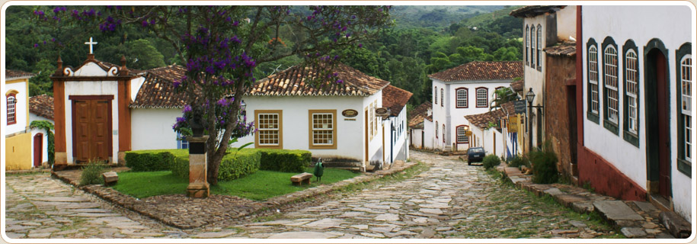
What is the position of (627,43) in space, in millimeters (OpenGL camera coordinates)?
(4008, 1122, -9812)

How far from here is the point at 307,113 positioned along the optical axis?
67.9 ft

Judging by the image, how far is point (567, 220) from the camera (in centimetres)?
906

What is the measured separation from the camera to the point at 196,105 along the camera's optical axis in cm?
1209

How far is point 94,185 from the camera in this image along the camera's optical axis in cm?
1409

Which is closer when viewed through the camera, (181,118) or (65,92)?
(181,118)

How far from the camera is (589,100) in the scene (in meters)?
12.5

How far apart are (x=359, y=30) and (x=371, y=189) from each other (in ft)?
15.7

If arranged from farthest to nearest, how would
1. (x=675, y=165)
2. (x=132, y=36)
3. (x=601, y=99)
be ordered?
(x=132, y=36)
(x=601, y=99)
(x=675, y=165)

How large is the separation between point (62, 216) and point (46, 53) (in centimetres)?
3092

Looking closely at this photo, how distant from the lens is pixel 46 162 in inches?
1141

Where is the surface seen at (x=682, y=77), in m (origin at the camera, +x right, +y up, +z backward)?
(3.77, 0.50, -7.70)

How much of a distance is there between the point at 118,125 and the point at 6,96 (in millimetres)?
8131

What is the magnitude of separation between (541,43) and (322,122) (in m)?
6.87

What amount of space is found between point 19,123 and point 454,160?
833 inches

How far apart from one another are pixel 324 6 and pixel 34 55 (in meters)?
30.7

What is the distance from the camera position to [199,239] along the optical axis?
859 centimetres

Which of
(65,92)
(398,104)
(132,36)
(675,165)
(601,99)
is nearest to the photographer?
(675,165)

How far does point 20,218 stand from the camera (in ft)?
33.9

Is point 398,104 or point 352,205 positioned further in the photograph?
point 398,104

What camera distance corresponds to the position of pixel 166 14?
472 inches

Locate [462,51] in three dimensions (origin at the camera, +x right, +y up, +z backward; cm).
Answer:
(987, 609, -5897)
